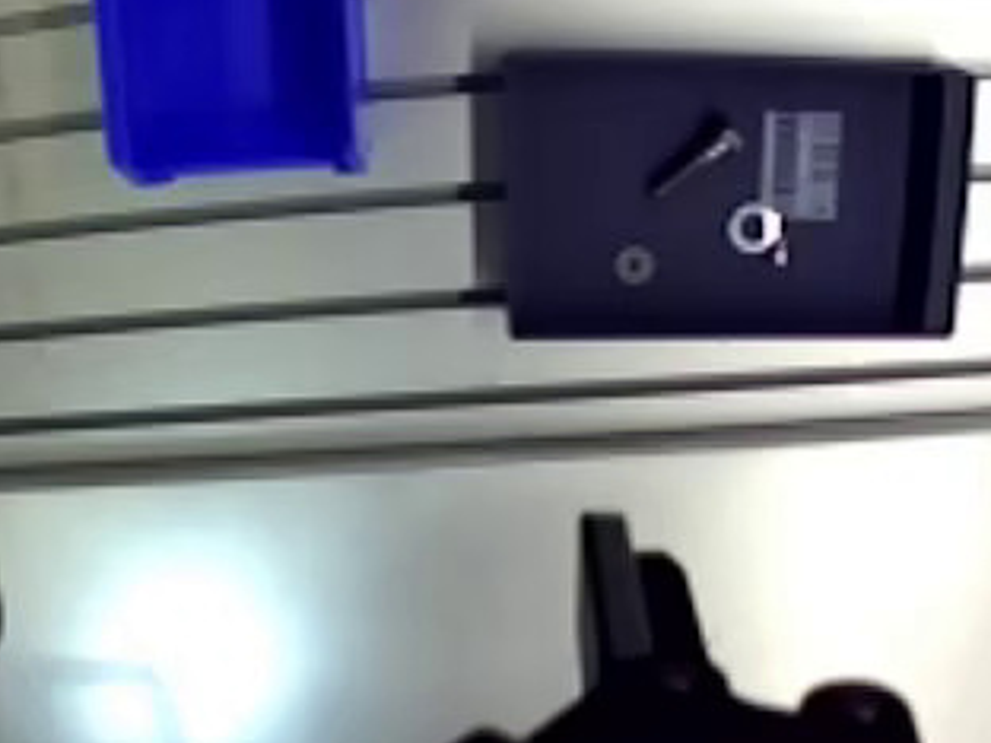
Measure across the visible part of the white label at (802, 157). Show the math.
Real size ≈ 5.0 cm
Edge pixels: (802, 112), (802, 220)
Size in the image = 220 - 112 = 108 px
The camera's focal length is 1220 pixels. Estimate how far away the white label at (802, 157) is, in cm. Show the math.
Distance = focal length * real size / size in the image = 1220 * 5.0 / 108 = 56.5 cm
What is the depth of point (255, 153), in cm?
50.2
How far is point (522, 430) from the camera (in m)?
0.59
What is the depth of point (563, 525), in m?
0.60
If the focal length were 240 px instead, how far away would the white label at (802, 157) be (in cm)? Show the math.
Distance = focal length * real size / size in the image = 240 * 5.0 / 108 = 11.1 cm
